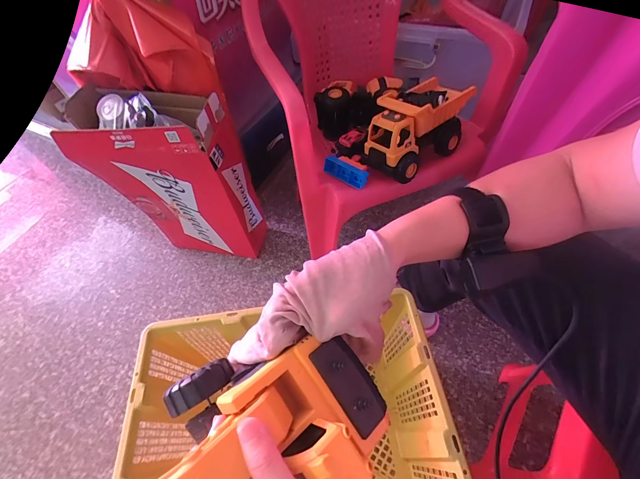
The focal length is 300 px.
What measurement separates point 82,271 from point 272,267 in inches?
22.86

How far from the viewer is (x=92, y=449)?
2.174 ft

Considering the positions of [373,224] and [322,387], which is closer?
[322,387]

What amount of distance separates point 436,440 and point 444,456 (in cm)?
2.8

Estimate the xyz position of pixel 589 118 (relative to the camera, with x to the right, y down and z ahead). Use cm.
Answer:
(39.7, -17.9, 44.5)

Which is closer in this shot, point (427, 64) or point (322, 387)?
point (322, 387)

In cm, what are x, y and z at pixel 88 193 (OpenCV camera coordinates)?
(-84.3, -16.8, 109.8)

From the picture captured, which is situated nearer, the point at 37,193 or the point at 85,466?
the point at 85,466

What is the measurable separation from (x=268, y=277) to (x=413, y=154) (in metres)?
0.521

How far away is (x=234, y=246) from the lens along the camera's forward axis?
87.8 cm

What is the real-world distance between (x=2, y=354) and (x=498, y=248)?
1.150 metres

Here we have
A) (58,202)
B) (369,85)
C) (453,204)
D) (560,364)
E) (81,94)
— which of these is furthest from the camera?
(58,202)

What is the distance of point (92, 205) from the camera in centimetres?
106.8

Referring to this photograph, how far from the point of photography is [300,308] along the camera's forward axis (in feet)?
0.788

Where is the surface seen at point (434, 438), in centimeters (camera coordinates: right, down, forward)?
(17.5, 30.4, 46.2)

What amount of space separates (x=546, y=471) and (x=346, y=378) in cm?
41.7

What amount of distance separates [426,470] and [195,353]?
496 mm

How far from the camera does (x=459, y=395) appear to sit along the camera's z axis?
0.689 metres

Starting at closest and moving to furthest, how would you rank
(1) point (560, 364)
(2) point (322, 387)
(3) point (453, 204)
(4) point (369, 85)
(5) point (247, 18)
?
(2) point (322, 387) < (3) point (453, 204) < (1) point (560, 364) < (5) point (247, 18) < (4) point (369, 85)

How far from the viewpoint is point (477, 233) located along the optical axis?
0.274 m

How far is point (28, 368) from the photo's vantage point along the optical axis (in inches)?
30.09

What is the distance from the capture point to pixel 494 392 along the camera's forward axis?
2.249 ft

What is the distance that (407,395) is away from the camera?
59.4cm
